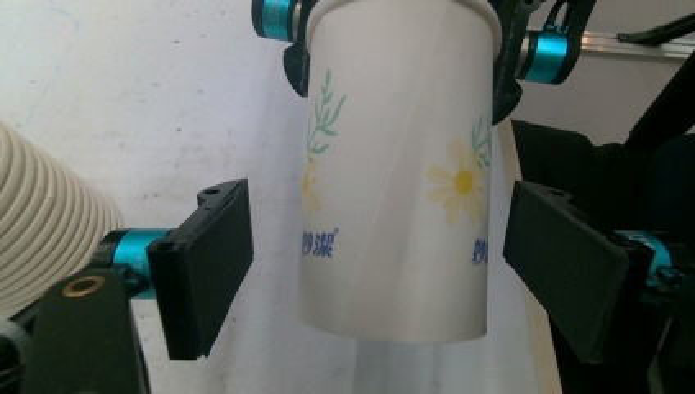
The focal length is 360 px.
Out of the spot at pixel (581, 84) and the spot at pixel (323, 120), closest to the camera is the spot at pixel (323, 120).
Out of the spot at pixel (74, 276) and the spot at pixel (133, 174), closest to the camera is the spot at pixel (74, 276).
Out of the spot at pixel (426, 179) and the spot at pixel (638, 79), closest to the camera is the spot at pixel (426, 179).
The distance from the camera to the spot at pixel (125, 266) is 74 millimeters.
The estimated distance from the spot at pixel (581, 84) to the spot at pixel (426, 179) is 1034 millimeters.
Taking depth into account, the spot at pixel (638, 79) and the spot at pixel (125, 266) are 1189 millimeters apart.
